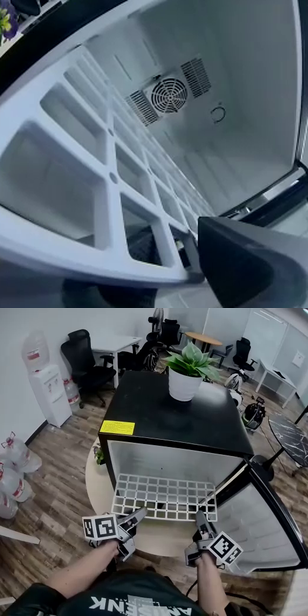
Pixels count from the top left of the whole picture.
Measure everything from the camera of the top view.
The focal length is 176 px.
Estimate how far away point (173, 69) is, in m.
0.36
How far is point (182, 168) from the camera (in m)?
0.46
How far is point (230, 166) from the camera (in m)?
0.40
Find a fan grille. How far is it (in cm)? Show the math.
Position in the image: (165, 97)
Edge pixels: (151, 95), (188, 95)
Apparent size = 188 − 151 = 37 px
Physical size ≈ 8.2 cm
Depth = focal length × physical size / apparent size = 176 × 8.2 / 37 = 39.0 cm
